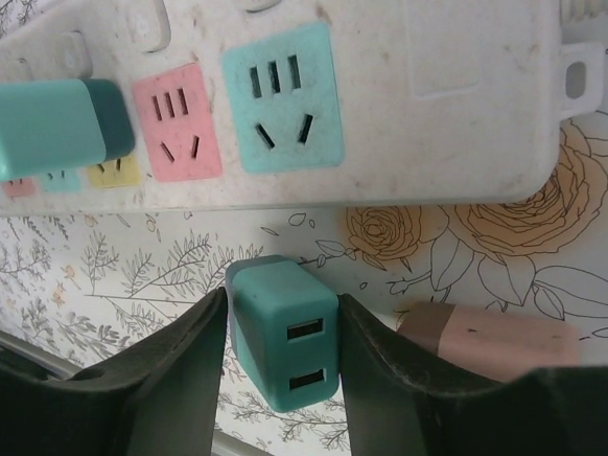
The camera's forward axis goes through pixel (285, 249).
Give the vector from the gripper fingertips to the plug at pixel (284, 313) in centimetres, in the camera frame with x right, y down, z forward.
(0.2, 0.0, -2.7)
Where does the teal socket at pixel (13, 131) lie, in centimetres, relative to the point between the gripper's closed fingertips? Use camera axes x right, y down, z forward.
(-7.3, -5.2, -3.7)
In centimetres, how far is the white power strip from the fingertips along x, y and z, given camera axes x right, y down, z forward? Positive values mean it lies in that axis's positive direction from the fingertips.
(3.7, -5.0, -6.4)
